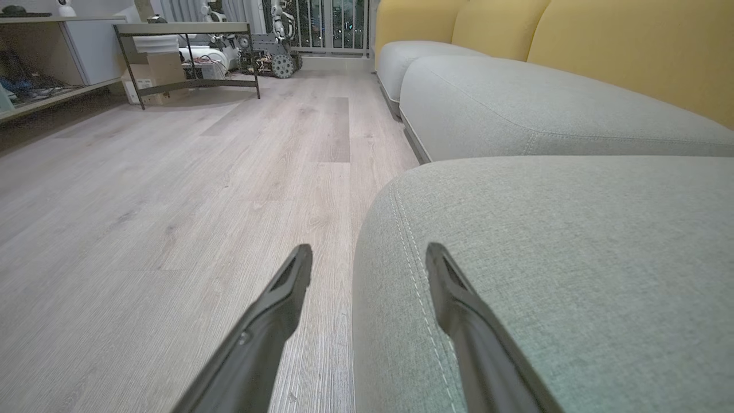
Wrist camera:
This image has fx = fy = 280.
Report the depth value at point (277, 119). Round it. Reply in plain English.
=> The distance from the camera to point (277, 119) comes out to 67 inches.
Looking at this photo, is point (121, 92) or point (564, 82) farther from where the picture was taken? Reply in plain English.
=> Comparing how far point (121, 92) and point (564, 82) are from the camera, the farther is point (121, 92).
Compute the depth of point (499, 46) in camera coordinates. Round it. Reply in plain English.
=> Point (499, 46) sits 66 inches from the camera.
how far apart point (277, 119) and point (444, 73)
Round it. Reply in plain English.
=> The Euclidean distance from point (277, 119) to point (444, 73) measures 42 inches.
